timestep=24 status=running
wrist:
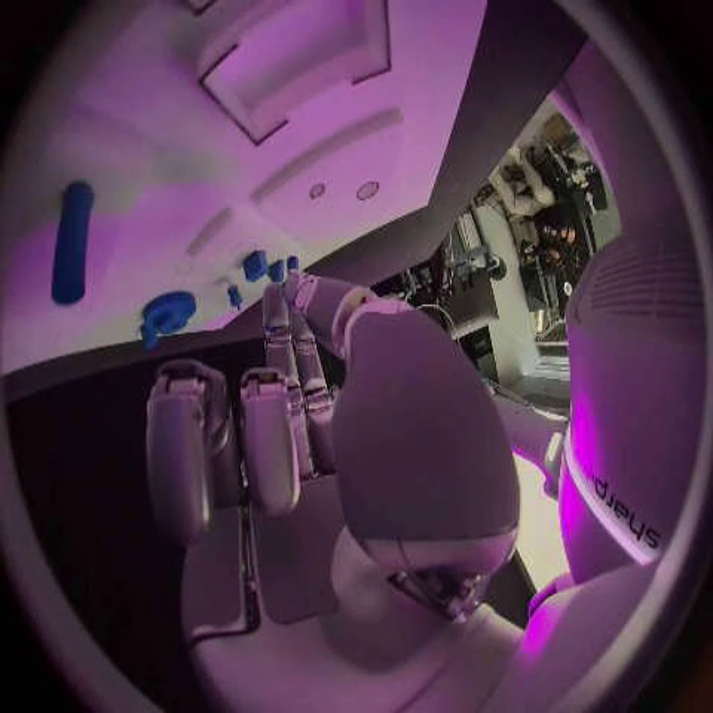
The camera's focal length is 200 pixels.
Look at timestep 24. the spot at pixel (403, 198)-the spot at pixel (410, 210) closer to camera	the spot at pixel (403, 198)
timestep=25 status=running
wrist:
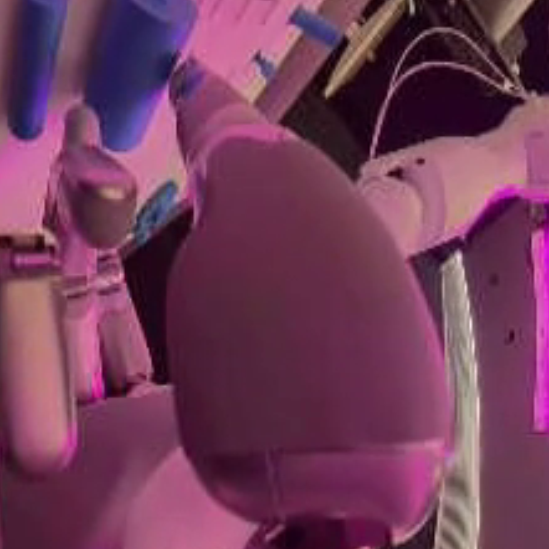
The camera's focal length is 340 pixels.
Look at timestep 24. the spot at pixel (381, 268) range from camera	48.2 cm
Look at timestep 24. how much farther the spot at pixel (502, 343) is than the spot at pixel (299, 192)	241.0 cm
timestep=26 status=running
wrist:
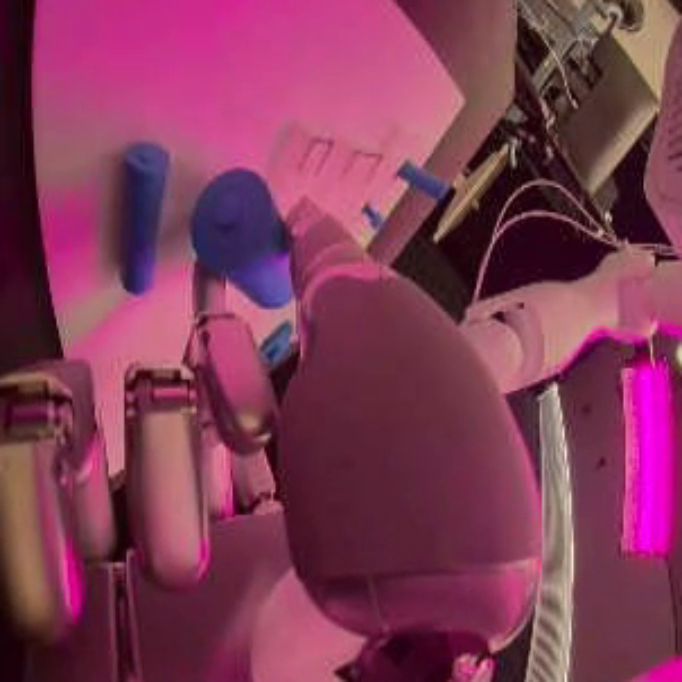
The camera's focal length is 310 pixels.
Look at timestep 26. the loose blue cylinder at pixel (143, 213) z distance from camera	7.9 cm
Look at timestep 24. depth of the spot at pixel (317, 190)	13.6 cm
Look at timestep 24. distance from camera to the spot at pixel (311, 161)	10.7 cm
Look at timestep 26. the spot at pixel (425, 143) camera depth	30.2 cm
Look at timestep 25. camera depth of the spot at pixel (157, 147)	25.4 cm
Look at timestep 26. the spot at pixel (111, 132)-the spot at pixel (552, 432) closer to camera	the spot at pixel (111, 132)
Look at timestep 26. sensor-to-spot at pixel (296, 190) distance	15.6 cm
